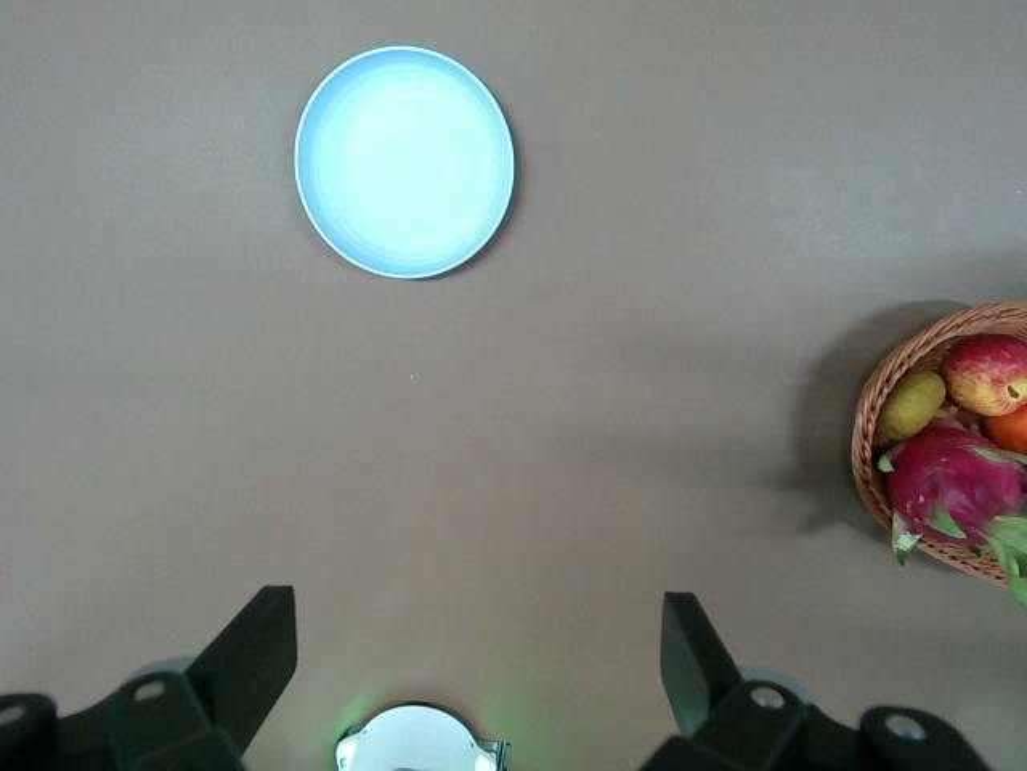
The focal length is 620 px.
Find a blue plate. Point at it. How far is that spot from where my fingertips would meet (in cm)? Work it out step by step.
Where the fingertips would meet: pixel (479, 628), depth ≈ 16.4 cm
Blue plate: pixel (403, 163), depth ≈ 56.8 cm
Forward = object depth - fingertip depth = 56.8 - 16.4 = 40.4 cm
Right of the fingertips ≈ -9.5 cm
Down from the fingertips ≈ -27.3 cm
Total distance = sqrt(forward^2 + right^2 + down^2) = sqrt(40.4^2 + (-9.5)^2 + (-27.3)^2) = 49.7 cm
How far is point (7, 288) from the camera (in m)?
0.60
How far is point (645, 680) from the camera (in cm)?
70.7
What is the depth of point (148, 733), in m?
0.09
